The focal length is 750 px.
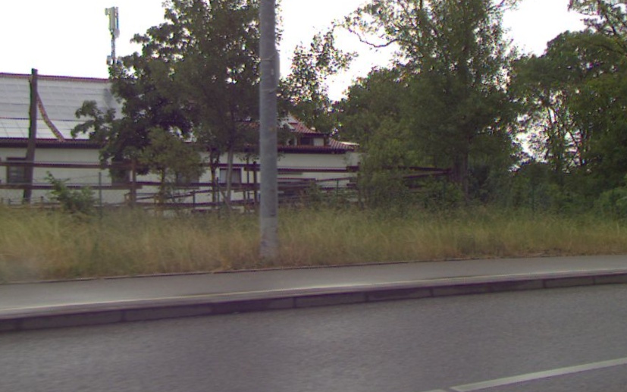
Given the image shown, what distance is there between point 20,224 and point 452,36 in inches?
543

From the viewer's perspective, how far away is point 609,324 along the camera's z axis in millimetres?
7890

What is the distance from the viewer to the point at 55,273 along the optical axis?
32.0 feet

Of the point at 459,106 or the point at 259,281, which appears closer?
the point at 259,281

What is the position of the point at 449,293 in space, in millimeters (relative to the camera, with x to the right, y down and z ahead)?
(1627, 1140, 9352)

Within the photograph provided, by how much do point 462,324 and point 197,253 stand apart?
511cm

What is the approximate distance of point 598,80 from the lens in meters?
75.6

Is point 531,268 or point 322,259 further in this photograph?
point 322,259

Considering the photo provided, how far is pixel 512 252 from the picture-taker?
14.3 metres

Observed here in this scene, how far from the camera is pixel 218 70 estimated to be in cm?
1800

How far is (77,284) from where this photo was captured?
28.8 feet

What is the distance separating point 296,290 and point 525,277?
3563 mm

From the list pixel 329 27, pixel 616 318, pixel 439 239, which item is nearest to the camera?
pixel 616 318

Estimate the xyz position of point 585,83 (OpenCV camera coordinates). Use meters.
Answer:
(27.00, -10.89, 77.76)

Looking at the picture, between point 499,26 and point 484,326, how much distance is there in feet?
51.8

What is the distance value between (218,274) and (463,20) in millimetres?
14617

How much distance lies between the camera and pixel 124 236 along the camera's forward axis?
11.5 metres

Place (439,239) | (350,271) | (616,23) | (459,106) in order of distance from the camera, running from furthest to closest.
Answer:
(616,23) → (459,106) → (439,239) → (350,271)

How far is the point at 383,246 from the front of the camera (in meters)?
13.4

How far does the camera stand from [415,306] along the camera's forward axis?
27.3 feet

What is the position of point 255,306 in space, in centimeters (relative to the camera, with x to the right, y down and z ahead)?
(-63, 113, 795)

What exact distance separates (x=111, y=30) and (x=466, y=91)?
5066 cm

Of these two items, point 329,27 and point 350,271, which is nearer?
point 350,271
